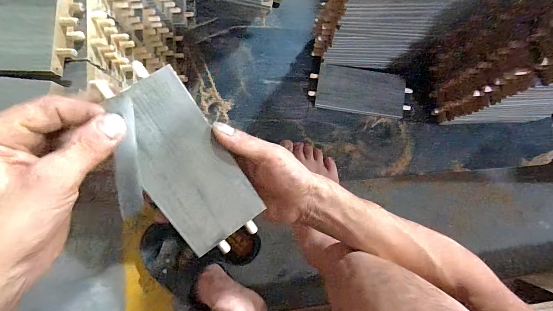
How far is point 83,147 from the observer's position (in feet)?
0.639

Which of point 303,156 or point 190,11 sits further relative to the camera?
point 190,11

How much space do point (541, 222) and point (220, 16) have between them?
2.675ft

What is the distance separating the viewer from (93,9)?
0.332 m

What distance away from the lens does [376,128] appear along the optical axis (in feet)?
1.679

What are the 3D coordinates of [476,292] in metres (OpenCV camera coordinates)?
(0.199, 0.136, 0.279)

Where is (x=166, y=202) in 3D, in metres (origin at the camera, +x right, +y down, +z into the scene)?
(-0.095, 0.041, 0.250)

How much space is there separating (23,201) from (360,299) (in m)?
0.233

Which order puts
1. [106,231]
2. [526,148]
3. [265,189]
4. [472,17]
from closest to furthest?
1. [265,189]
2. [472,17]
3. [526,148]
4. [106,231]

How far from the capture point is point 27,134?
0.189 metres

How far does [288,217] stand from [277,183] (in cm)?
4.9

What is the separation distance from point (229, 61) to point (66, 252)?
49.7cm

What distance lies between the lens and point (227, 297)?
0.514 m

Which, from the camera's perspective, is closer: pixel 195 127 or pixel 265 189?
pixel 195 127

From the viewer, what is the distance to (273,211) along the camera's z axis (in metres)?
0.294

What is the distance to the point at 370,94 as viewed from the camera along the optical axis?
20.12 inches

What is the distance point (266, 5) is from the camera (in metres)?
0.524

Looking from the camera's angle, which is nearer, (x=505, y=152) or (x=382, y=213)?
(x=382, y=213)

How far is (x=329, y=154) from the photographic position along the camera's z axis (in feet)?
1.670

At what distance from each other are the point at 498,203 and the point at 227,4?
0.720 metres

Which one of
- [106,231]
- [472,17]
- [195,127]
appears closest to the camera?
[195,127]

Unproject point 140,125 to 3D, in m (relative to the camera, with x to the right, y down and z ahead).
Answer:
(-0.111, -0.024, 0.238)

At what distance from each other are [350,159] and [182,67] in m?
0.339
